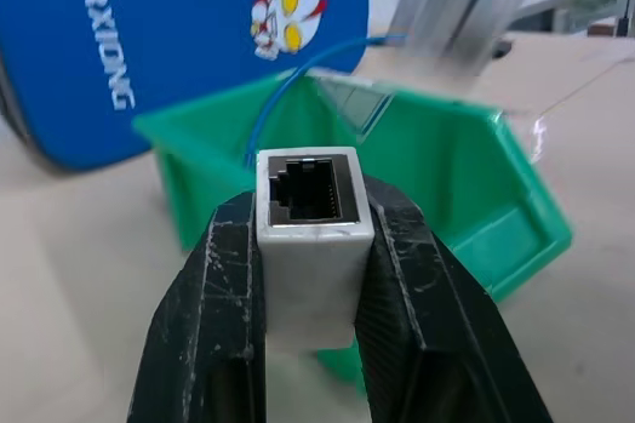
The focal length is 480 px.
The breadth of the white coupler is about 1.7 cm.
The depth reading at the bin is 21.1 cm.
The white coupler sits 7.3 cm from the camera.
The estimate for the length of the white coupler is 3.8 cm.
